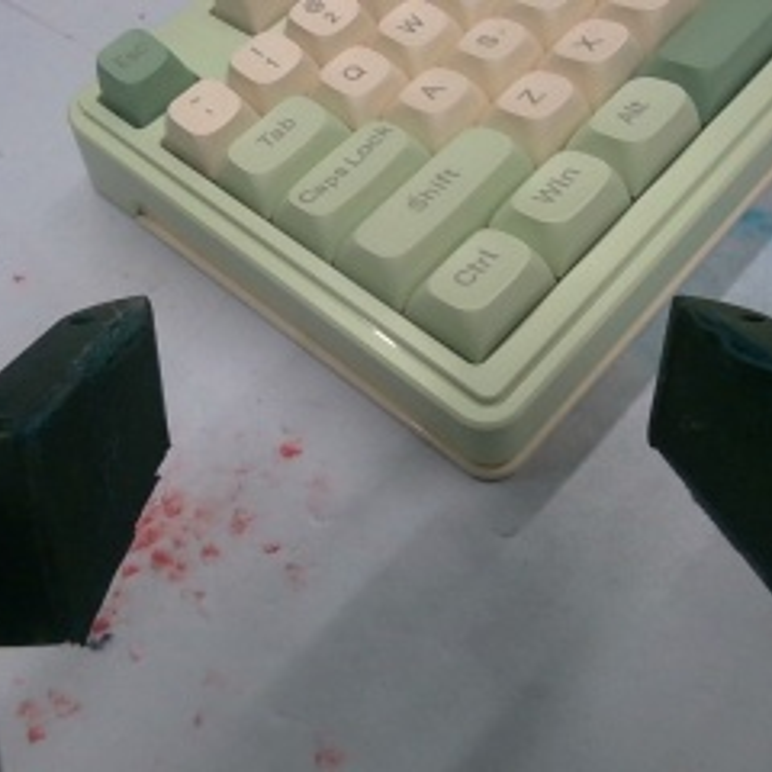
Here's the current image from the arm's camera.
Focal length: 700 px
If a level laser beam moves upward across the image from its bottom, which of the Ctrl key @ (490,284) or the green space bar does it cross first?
the Ctrl key
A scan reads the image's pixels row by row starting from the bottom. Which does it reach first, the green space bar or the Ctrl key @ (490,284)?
the Ctrl key
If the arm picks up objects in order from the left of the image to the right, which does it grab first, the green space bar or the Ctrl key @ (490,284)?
the Ctrl key
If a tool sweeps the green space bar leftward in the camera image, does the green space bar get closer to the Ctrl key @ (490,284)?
yes
